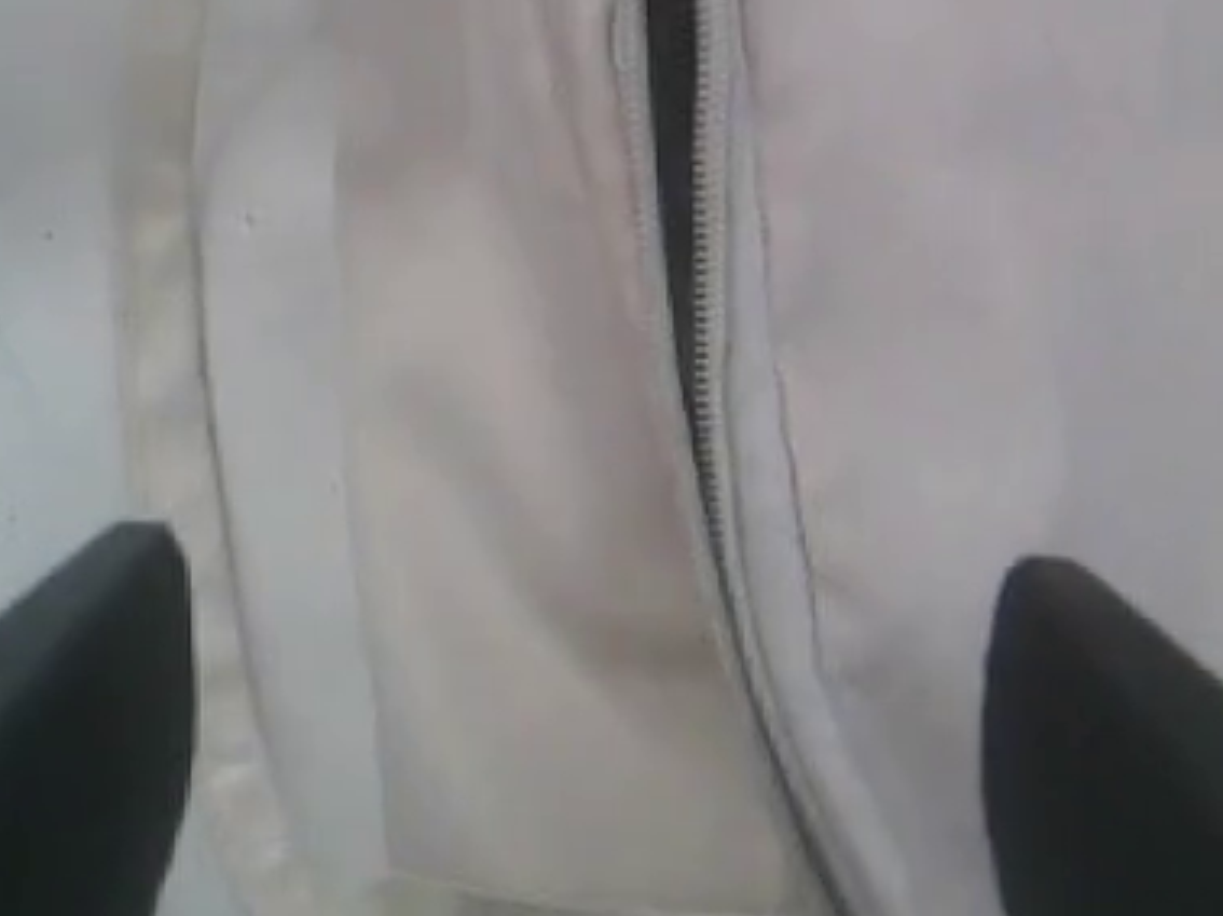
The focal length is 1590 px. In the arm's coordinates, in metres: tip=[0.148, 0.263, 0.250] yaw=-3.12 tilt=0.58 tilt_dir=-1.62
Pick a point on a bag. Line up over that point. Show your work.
Bag: at (981, 24)
Spot straight below the gripper: (532, 629)
Error right in the image ≈ 0.073 m
Error up in the image ≈ 0.102 m
Image right, in the arm's axes = (cos(yaw), sin(yaw)) = (cos(-3.12), sin(-3.12)) = (-1.000, -0.022)
Image up, in the arm's axes = (-sin(yaw), cos(yaw)) = (0.022, -1.000)
Move = error right × image right + error up × image up = 0.073 × (-1.000, -0.022) + 0.102 × (0.022, -1.000) = (-0.071, -0.104) m
Target = tip + move = (0.148, 0.263) + (-0.071, -0.104) = (0.077, 0.159) m
Length of the move = √((-0.071)² + (-0.104)²) = 0.126 m
Lined up to begin with (within 0.02 m)? 0.126 ≥ 0.02, so no
